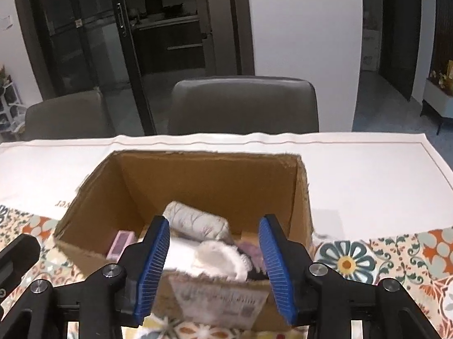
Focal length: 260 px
How wide should I open the fingers to get around the rolled patterned cloth seen at 197,221, in inches? Number only.
1.4

Camera-to-open cardboard box seen at 209,180 range, in inches? Number only.
11.6

Work out how far the rolled patterned cloth seen at 197,221 is from the camera's viewpoint. In inches, please. Number only.
10.9

